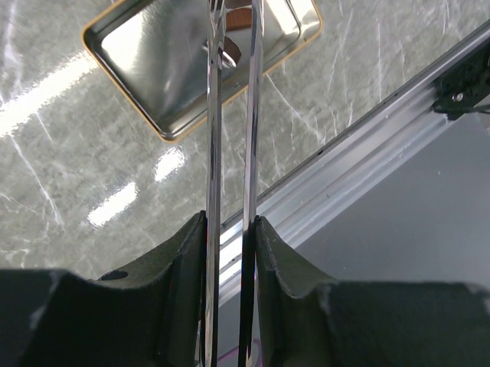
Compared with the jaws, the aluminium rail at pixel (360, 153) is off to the right.
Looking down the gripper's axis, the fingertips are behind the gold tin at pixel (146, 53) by 20.2 centimeters.
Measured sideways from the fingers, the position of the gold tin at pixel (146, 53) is 9.2 centimeters to the left.
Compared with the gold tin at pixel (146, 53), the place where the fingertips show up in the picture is lower.
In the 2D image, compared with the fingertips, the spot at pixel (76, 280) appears lower.
